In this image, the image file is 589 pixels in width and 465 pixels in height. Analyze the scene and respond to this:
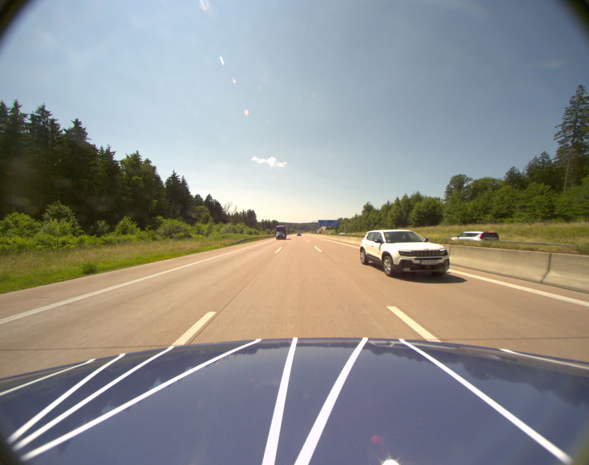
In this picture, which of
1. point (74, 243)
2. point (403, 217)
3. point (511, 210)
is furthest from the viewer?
point (403, 217)

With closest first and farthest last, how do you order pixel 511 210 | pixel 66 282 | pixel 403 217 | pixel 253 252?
pixel 66 282 < pixel 253 252 < pixel 511 210 < pixel 403 217

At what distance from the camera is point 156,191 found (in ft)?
202

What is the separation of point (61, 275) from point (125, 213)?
4682cm

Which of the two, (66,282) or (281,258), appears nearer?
(66,282)

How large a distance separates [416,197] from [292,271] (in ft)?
243

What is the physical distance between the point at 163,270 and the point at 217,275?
3.59 meters

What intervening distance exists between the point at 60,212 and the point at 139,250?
80.9ft

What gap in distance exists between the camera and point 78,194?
44808 mm

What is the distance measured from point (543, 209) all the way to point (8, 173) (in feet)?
303

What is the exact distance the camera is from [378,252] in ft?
31.5

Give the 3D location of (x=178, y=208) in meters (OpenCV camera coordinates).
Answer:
(-44.18, -9.90, 78.18)

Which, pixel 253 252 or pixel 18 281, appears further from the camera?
pixel 253 252

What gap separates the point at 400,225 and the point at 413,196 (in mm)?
13707

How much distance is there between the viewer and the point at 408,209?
235 ft

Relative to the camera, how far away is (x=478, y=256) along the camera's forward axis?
295 inches

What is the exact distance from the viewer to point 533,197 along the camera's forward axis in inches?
1583

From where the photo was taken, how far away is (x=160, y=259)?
13727 mm

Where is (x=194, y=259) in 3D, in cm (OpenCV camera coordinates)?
(-688, 167, 1410)

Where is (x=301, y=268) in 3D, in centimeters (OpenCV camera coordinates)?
(28, 152, 938)

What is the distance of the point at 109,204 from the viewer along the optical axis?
145 ft

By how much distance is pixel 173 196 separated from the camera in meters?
79.2

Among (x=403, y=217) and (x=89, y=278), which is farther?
(x=403, y=217)
